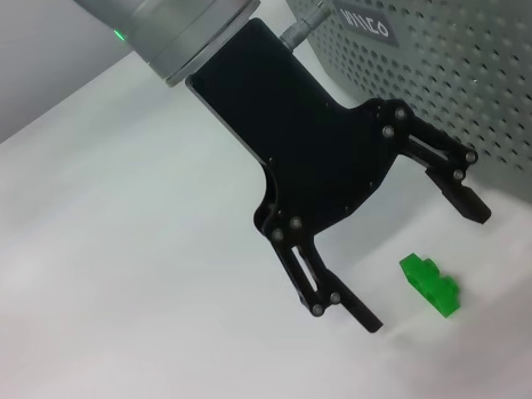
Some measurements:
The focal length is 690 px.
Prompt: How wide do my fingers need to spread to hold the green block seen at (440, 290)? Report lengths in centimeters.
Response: 1.4 cm.

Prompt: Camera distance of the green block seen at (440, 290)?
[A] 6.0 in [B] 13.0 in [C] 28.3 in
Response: [B]

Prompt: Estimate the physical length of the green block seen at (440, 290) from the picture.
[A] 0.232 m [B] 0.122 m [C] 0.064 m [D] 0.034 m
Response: [D]

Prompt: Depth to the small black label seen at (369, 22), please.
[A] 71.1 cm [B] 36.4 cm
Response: [B]

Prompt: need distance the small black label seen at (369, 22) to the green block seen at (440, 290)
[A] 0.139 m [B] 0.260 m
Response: [A]

